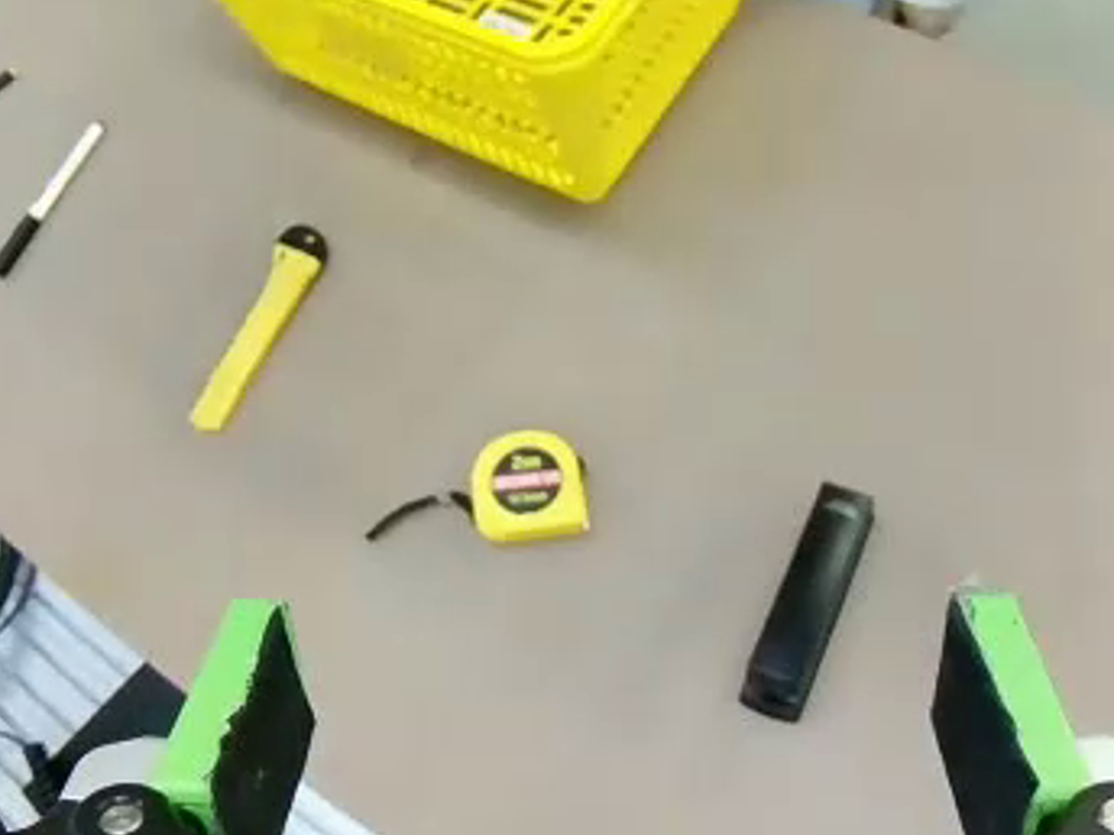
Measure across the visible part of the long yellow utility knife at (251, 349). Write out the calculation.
Physical size: about 14.3 cm
Edges: (212, 429), (313, 227)
Size in the image = sqrt((313 - 212)^2 + (429 - 227)^2) = 226 px
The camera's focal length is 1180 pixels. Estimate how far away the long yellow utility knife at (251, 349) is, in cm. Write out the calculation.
Depth = focal length * physical size / size in the image = 1180 * 14.3 / 226 = 74.7 cm
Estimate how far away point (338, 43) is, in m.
0.694
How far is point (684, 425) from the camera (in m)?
0.646
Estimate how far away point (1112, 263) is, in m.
0.660
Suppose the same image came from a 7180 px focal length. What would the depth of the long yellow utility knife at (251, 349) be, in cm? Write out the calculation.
Depth = focal length * physical size / size in the image = 7180 * 14.3 / 226 = 454.3 cm
